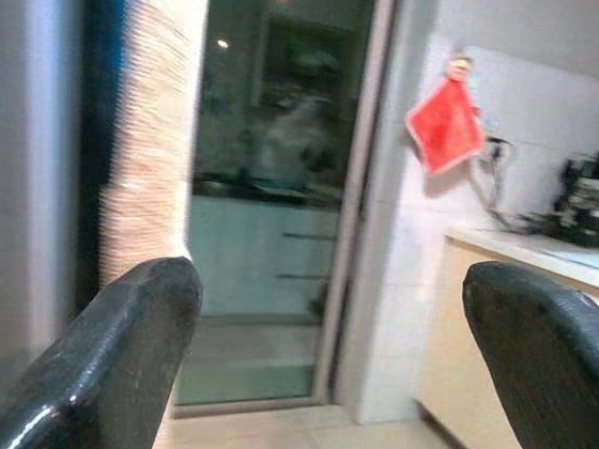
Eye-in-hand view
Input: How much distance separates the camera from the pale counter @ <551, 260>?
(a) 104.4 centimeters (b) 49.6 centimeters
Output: (a) 104.4 centimeters
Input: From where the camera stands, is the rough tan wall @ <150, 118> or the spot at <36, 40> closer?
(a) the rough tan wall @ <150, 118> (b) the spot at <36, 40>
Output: (b) the spot at <36, 40>
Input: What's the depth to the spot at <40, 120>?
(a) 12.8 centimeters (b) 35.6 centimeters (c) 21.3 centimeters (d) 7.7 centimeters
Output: (a) 12.8 centimeters
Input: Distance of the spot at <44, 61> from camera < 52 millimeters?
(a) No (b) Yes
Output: (a) No
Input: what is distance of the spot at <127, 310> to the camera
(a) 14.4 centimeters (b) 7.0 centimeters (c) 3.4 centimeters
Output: (b) 7.0 centimeters
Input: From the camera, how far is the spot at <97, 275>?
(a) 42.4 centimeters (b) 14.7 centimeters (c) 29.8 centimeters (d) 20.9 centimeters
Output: (b) 14.7 centimeters
